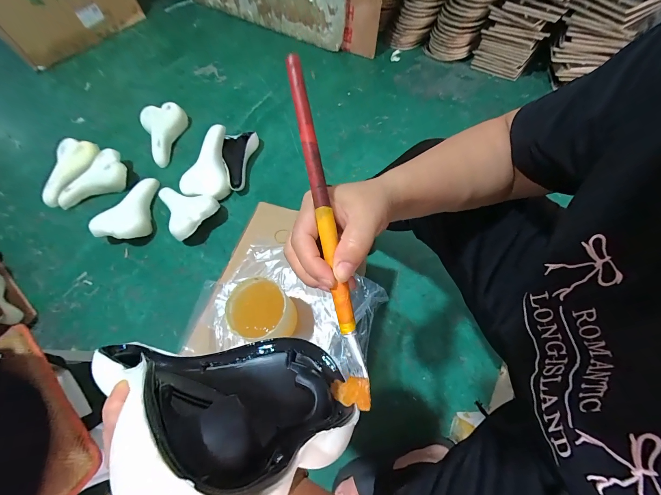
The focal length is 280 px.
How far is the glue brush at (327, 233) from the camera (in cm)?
22.5
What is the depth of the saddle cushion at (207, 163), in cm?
94.7
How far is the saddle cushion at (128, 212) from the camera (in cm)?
90.1
